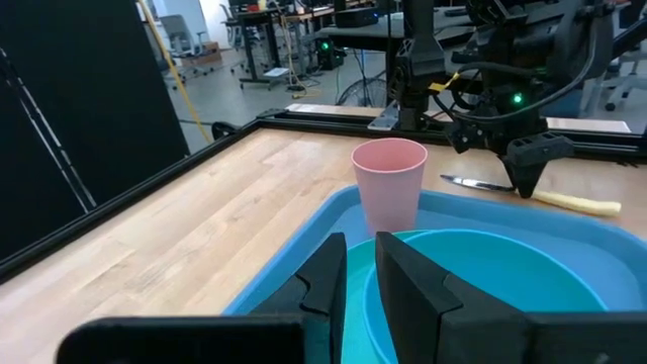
Q: Range to the surface at (151, 115)?
A: 233.9 cm
Q: How far does the camera sit from the surface at (264, 202)?
A: 50.1 cm
Q: 30 cm — is the surface at (274, 137) closer than that to the camera? Write 1 for yes and 0 for no.
A: 0
Q: Could you check which is nearer to the camera, the surface at (88, 279) or the surface at (134, 138)?
A: the surface at (88, 279)
Q: Find the distance between the surface at (134, 138) and the surface at (50, 290).
A: 213.1 cm
Q: Compute the depth of the surface at (50, 290) in camera coordinates.
A: 38.7 cm
